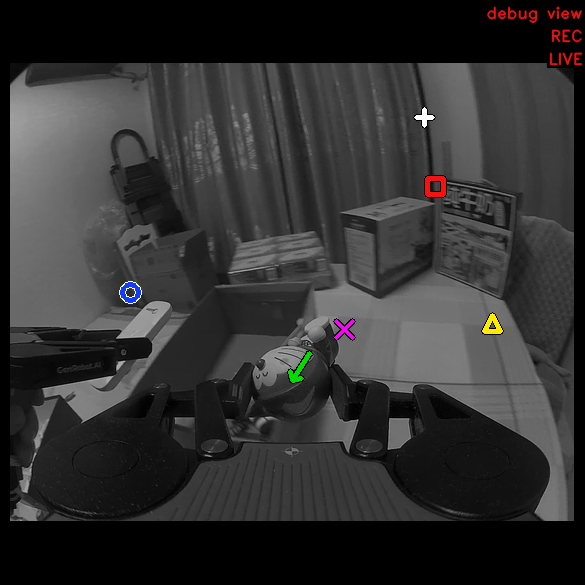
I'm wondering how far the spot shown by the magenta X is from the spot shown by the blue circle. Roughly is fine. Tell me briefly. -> Close to 1.54 metres.
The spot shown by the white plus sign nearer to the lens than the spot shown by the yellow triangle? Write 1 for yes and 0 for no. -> 0
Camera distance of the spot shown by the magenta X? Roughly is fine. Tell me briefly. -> Somewhere near 0.56 metres.
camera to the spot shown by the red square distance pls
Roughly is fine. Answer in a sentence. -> I'd say 1.18 metres.
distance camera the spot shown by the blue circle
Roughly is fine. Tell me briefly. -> 1.52 metres or so.
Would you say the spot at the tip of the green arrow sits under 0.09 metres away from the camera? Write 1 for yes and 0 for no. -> 0
